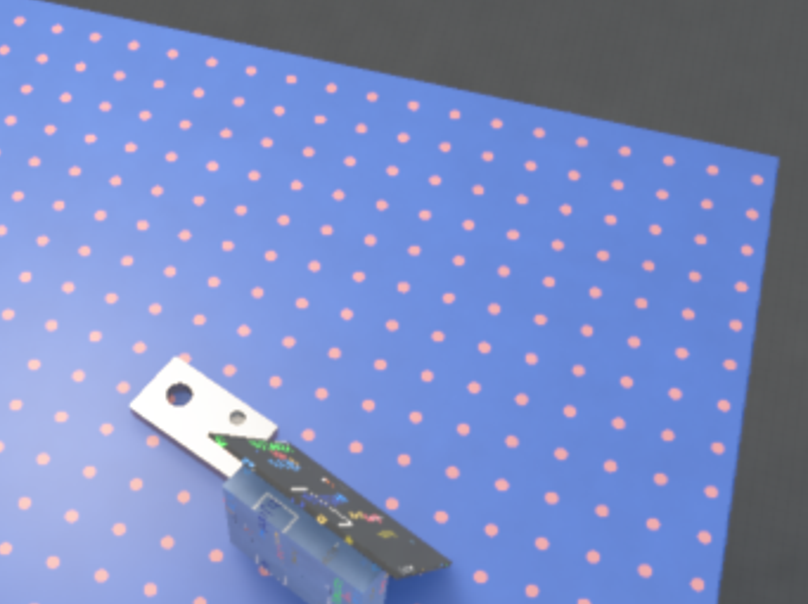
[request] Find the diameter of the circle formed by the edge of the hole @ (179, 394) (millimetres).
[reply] 23 mm
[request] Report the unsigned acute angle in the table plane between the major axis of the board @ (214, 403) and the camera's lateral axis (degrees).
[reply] 35°
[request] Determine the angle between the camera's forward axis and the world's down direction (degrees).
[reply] 33°
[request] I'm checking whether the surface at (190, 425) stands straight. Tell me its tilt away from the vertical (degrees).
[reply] 90°
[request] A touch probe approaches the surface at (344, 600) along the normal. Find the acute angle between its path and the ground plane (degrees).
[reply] 0°
